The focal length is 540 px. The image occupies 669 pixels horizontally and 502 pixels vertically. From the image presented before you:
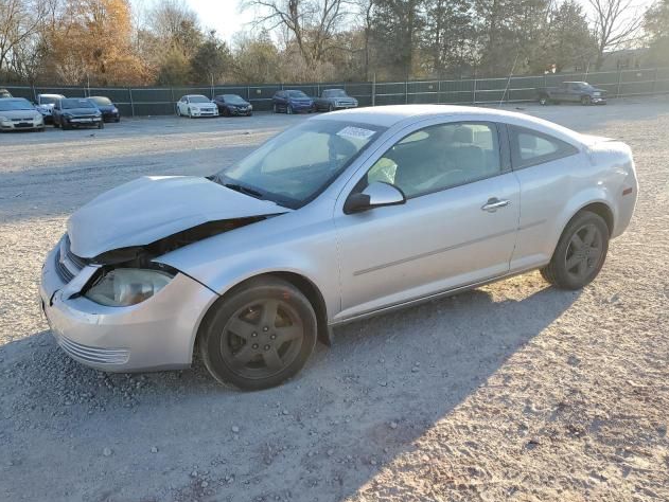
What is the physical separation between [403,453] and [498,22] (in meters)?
49.0

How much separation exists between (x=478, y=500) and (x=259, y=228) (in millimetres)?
1832

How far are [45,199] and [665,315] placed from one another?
8588mm

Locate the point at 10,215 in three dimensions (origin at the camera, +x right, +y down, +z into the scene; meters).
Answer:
(-4.59, -0.50, 7.62)

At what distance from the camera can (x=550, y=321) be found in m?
4.15

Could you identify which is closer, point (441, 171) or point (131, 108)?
point (441, 171)

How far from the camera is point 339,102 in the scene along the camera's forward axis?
3331cm

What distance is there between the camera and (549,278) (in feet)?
15.2

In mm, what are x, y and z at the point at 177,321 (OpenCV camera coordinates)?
(-859, 386, 2946)

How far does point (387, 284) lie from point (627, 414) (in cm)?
157

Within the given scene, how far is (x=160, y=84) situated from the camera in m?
44.3

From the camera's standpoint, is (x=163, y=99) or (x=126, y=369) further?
(x=163, y=99)

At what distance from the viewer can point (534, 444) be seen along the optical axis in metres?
2.78

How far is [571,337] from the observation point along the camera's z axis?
12.8ft

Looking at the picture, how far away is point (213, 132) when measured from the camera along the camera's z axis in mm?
21114

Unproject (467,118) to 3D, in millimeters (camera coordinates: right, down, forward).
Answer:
(995, -999, 4042)

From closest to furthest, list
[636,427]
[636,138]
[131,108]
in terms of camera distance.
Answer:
[636,427]
[636,138]
[131,108]

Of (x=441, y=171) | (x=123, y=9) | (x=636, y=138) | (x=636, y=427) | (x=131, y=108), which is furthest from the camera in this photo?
(x=123, y=9)

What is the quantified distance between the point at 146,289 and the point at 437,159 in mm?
2176

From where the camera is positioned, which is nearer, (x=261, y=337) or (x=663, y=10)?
(x=261, y=337)

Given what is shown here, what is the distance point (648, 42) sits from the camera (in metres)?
50.6

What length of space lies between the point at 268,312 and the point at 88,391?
1.24 meters

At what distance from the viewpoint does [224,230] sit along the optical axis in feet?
10.4
